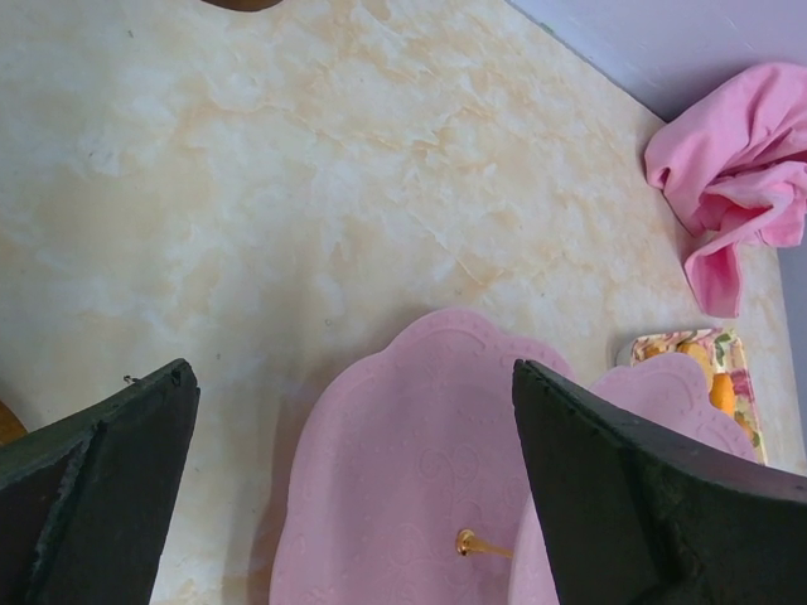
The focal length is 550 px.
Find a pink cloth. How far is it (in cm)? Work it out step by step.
Position in the image: (750, 156)
Endpoints: (697, 103), (796, 244)
Size in pixels = √((796 − 697)² + (244 − 103)²) = 172 px
Physical size ≈ 17.3 cm
Distance = focal length × physical size / size in pixels = 550 × 17.3 / 172 = 55.3 cm
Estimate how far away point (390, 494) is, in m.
0.285
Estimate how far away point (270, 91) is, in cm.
30.0
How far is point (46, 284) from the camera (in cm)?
22.1
